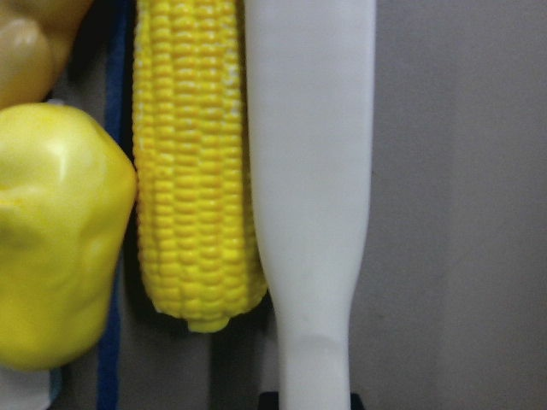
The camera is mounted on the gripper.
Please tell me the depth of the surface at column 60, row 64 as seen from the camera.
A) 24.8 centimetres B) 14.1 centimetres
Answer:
B
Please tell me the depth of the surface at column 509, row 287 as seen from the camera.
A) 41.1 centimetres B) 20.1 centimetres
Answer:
B
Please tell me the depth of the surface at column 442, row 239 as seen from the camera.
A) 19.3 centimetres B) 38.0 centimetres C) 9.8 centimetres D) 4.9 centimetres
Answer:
A
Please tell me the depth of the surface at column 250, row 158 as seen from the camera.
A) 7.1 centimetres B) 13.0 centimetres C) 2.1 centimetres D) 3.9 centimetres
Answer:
B
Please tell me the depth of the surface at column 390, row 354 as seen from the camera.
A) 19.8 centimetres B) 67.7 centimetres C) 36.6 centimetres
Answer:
A
